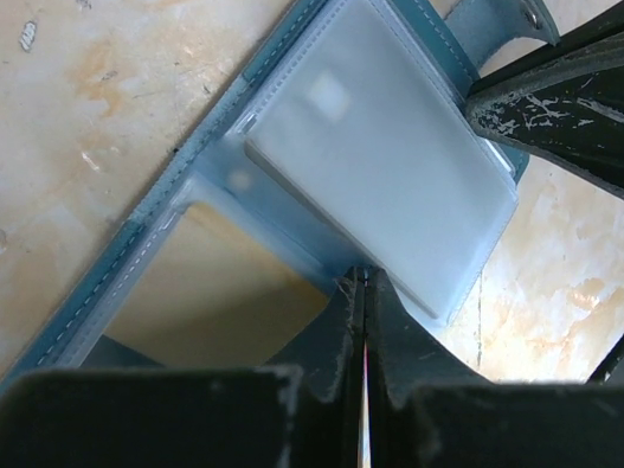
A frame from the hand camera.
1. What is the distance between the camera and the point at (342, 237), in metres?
approximately 0.143 m
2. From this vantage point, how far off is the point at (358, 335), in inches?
approximately 3.9 in
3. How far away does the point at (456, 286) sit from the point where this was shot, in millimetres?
approximately 163 mm
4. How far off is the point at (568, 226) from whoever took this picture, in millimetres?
approximately 210 mm
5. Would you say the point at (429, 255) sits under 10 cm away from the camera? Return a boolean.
false
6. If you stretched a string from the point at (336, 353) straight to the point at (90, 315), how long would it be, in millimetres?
approximately 62 mm
